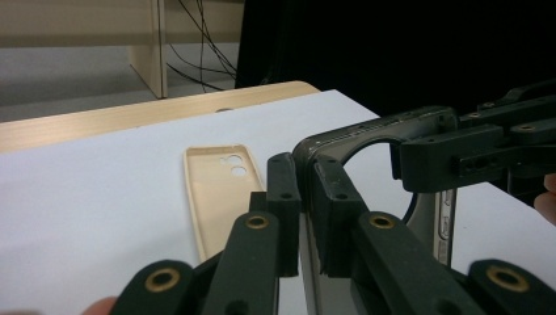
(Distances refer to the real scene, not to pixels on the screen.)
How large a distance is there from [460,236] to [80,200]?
1.338 feet

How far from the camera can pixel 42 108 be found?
4.718ft

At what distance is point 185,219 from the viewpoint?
27.5 centimetres

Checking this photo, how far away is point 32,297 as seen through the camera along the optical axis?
0.198 m

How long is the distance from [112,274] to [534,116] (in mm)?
290

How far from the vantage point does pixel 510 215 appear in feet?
1.231

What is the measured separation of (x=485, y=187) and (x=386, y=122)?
398 mm

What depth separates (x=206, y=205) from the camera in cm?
29.2

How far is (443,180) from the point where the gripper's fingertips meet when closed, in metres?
0.061

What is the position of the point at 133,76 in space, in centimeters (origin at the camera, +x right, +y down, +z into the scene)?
(-95.7, -53.9, 188.0)

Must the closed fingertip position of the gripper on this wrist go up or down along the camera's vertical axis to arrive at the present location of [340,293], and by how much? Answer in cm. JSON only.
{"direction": "down", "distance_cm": 4.7}

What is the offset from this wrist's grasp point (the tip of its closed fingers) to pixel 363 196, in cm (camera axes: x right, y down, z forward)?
(9.8, 4.0, 23.9)

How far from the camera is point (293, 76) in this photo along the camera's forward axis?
58.39 inches

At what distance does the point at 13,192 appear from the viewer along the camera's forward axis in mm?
261

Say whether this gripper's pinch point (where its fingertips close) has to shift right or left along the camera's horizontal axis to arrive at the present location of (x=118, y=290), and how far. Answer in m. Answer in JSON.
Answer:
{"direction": "left", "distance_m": 0.129}

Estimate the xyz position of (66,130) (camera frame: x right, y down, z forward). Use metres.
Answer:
(-0.278, -0.036, 0.372)

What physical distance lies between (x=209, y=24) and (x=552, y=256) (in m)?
1.695

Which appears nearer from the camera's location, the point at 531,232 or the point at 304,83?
the point at 531,232

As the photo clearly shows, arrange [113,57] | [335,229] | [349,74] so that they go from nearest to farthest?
[335,229]
[349,74]
[113,57]

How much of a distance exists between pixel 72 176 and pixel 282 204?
0.299 metres

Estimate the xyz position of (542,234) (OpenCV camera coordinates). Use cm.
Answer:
(33.5, 9.6, 35.7)

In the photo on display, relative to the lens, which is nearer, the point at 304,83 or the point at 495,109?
the point at 495,109

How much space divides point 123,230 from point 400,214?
0.297 metres

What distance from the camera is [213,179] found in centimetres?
32.4

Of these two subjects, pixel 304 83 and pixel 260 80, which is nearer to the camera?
pixel 304 83

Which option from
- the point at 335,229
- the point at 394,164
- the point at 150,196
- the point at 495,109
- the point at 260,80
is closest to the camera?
the point at 335,229

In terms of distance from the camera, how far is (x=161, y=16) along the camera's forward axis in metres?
1.445
